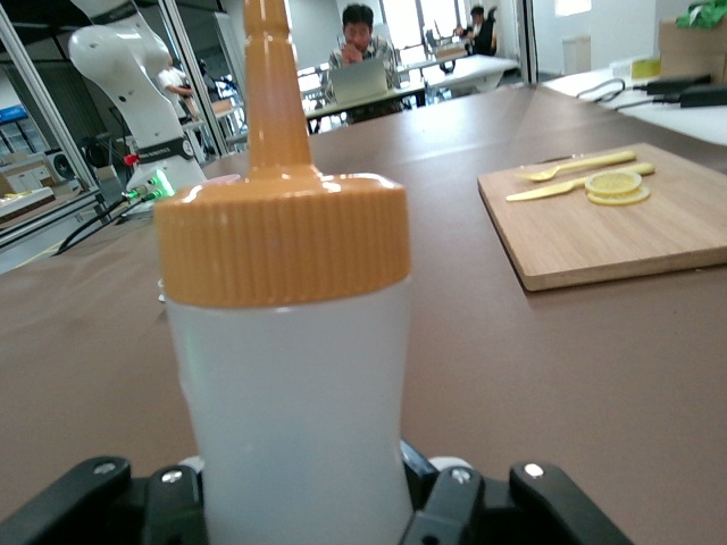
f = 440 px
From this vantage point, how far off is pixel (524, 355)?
31.4 cm or so.
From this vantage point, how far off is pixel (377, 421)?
8.3 cm or so.
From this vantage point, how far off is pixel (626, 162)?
56.5 cm or so.
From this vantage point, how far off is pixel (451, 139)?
101.2 cm or so.
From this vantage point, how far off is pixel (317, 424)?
7.6 cm or so.
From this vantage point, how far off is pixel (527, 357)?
31.2 cm or so.
